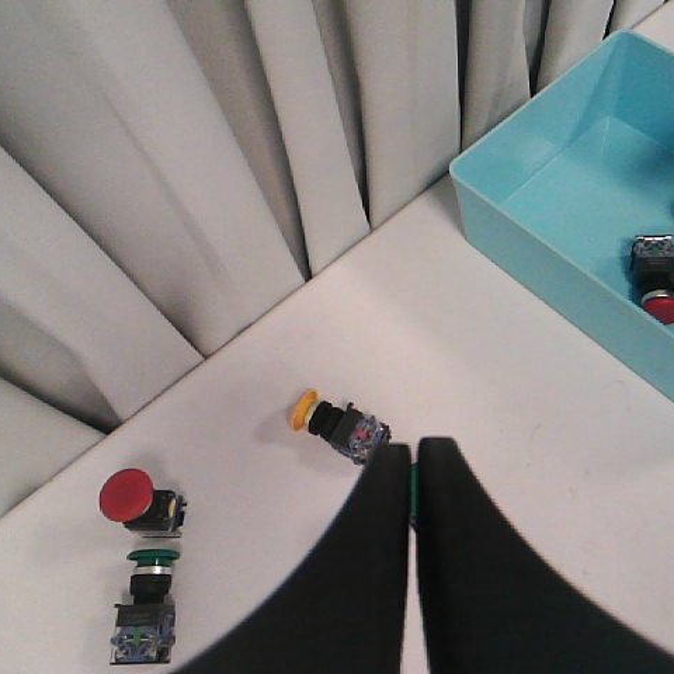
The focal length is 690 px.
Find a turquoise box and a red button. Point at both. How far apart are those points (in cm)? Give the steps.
Turquoise box: at (610, 157), depth ≈ 69.9 cm
Red button: at (127, 494), depth ≈ 49.6 cm
Gap in the image plane ≈ 48.9 cm
Depth gap = 69.9 − 49.6 = 20.3 cm
Distance = √(gap in the image plane² + depth gap²) = √(48.9² + 20.3²) = 52.9 cm
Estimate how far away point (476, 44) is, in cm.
59.8
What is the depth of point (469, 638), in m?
0.06
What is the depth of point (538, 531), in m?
0.53
